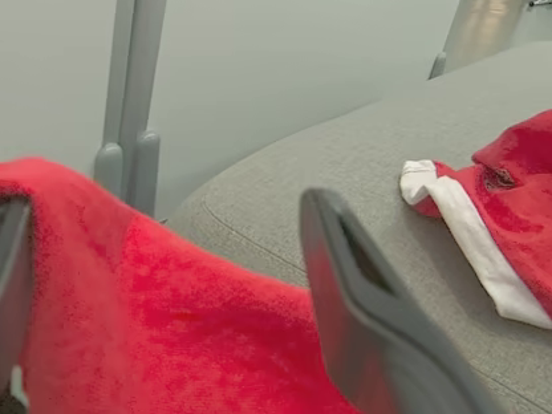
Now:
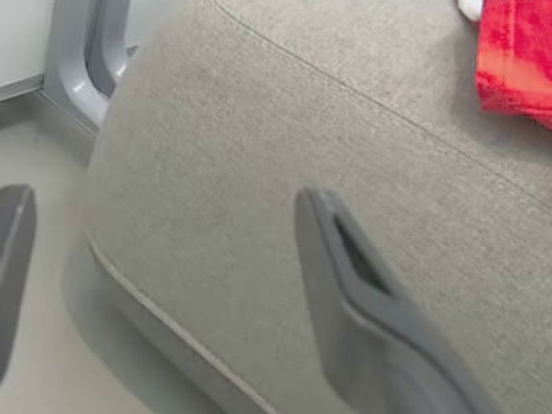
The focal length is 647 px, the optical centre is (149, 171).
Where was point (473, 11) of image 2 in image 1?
[413, 199]
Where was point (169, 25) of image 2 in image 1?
[174, 226]
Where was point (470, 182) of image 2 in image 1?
hidden
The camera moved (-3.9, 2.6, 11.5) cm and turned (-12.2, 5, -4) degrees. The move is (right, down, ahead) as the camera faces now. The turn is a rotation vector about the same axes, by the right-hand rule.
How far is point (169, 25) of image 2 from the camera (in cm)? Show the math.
Same point in image 1: (174, 226)
Lens distortion: small
Corrected for the turn = (174, 226) rotated by (12.2, -5, 4) degrees = (118, 87)
Disparity in y = 87 − 25 = 62 px
Pixels from centre = 87 − 171 = -84 px
Depth = (focal length × move down − pixels from centre × move ahead) / disparity = (647 × 2.6 − (-84) × 11.5) / 62 = (1682.2 − (-966)) / 62 = 2648.2 / 62 = 42.7 cm
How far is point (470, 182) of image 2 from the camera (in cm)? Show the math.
Same point in image 1: hidden, so can't triangulate
Estimated depth ≈ 32.0 cm
